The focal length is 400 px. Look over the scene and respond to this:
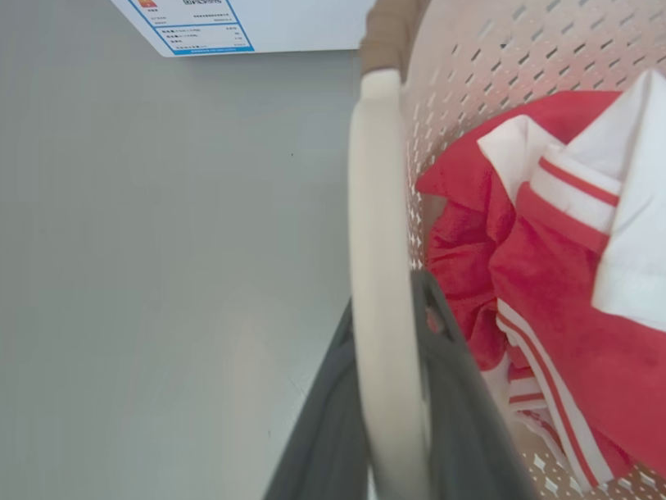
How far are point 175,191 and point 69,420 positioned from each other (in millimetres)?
147

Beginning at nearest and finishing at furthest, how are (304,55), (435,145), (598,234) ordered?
1. (598,234)
2. (435,145)
3. (304,55)

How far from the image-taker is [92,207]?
258mm

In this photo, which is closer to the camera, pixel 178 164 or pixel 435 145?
pixel 435 145

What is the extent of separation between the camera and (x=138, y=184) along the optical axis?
9.96 inches

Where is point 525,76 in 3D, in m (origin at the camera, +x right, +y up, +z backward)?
(0.078, 0.072, -0.150)

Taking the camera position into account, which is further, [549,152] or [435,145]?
[435,145]

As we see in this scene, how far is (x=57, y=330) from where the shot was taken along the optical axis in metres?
0.263

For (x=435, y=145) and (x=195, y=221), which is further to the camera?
(x=195, y=221)

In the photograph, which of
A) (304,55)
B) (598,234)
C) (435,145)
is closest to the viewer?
(598,234)

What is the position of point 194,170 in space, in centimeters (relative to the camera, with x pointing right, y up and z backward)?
(-8.0, 4.7, -24.7)

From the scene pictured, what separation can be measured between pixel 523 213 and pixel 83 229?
0.246m

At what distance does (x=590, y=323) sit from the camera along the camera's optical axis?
132 millimetres

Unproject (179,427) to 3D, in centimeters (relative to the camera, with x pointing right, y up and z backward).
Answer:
(-8.6, -10.1, -25.2)

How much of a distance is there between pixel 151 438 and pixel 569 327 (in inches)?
9.28

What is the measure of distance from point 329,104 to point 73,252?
173mm

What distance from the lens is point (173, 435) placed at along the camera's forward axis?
0.253 m

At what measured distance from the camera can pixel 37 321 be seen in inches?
10.42

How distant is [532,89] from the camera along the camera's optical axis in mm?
158

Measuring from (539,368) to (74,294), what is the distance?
25.7 centimetres

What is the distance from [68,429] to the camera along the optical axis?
263mm

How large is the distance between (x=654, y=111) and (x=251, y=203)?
0.659 ft

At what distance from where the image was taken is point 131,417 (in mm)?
256
